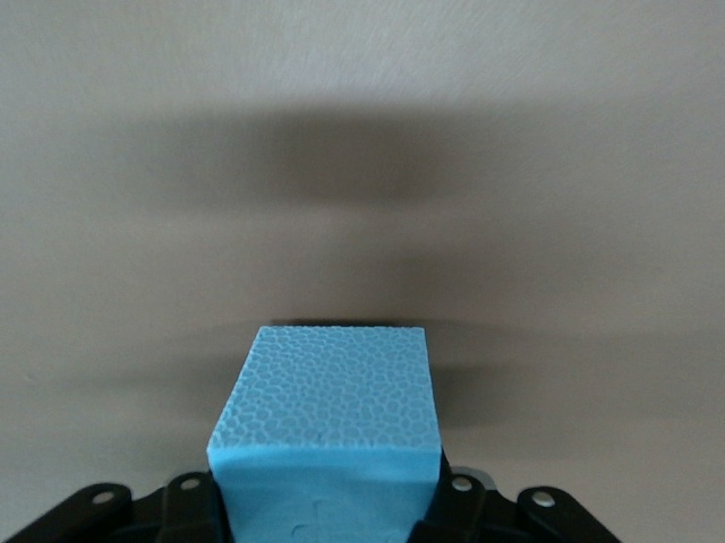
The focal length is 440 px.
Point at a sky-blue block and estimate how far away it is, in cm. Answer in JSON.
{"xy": [323, 451], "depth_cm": 10.7}
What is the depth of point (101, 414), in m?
0.196
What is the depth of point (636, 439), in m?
0.195
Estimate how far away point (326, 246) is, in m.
0.161
